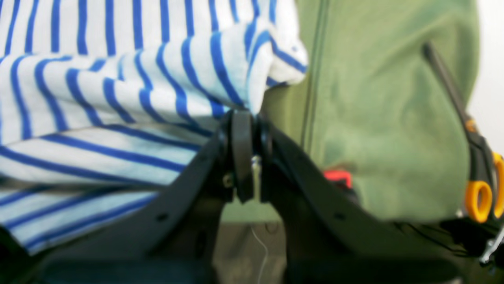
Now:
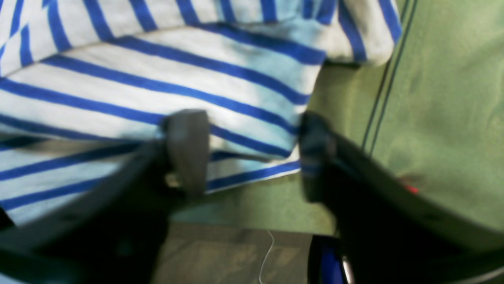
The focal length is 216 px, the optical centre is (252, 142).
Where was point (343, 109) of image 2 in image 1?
[281, 115]
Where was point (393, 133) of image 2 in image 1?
[324, 131]
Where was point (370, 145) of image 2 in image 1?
[307, 142]
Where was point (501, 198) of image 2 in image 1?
[423, 175]
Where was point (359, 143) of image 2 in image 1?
[298, 141]
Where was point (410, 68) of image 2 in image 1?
[329, 78]
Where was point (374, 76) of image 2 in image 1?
[301, 88]
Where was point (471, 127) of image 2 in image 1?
[387, 120]
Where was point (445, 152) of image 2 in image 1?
[369, 141]
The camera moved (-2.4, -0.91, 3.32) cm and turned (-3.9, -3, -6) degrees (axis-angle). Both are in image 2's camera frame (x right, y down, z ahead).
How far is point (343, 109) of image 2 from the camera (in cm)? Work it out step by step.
In image 1: (281, 115)
Lens distortion: small
Without the rotation = (281, 115) rotated by (3.9, 3, 6) degrees = (296, 103)
Parallax in x = 296 − 343 = -47 px
Pixels from centre = 296 − 252 = 44 px
Depth = (focal length × move right − pixels from centre × move ahead) ÷ parallax = (216 × (-2.4) − 44 × 3.32) ÷ (-47) = (-518.4 − 146.08) ÷ (-47) = -664.48 ÷ (-47) = 14.1 cm
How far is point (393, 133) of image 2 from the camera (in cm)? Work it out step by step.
In image 1: (324, 131)
Lens distortion: small
Without the rotation = (324, 131) rotated by (3.9, 3, 6) degrees = (339, 124)
Parallax in x = 339 − 393 = -54 px
Pixels from centre = 339 − 252 = 87 px
Depth = (focal length × move right − pixels from centre × move ahead) ÷ parallax = (216 × (-2.4) − 87 × 3.32) ÷ (-54) = (-518.4 − 288.84) ÷ (-54) = -807.24 ÷ (-54) = 14.9 cm
